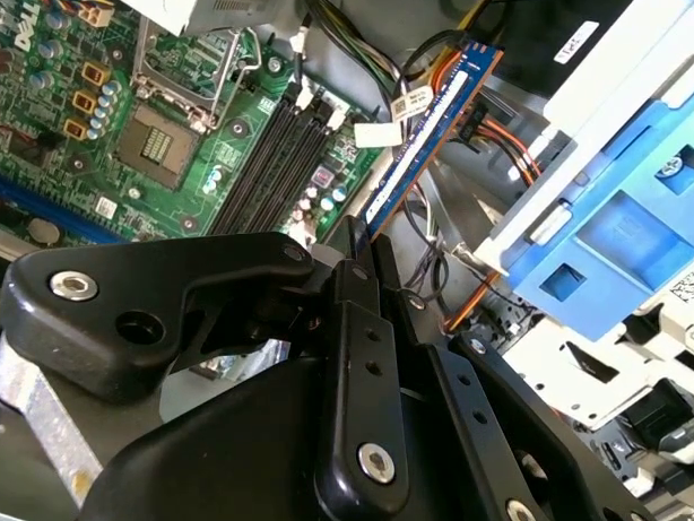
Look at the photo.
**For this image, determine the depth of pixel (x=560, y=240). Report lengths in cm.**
13.5 centimetres

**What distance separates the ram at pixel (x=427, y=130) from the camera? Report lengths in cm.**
14.2 centimetres

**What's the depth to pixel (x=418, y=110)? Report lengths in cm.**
23.5 centimetres

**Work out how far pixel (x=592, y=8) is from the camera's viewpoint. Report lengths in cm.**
13.1 centimetres

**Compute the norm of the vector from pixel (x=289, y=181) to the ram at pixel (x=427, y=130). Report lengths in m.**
0.151 metres

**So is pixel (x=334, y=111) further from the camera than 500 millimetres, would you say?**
No

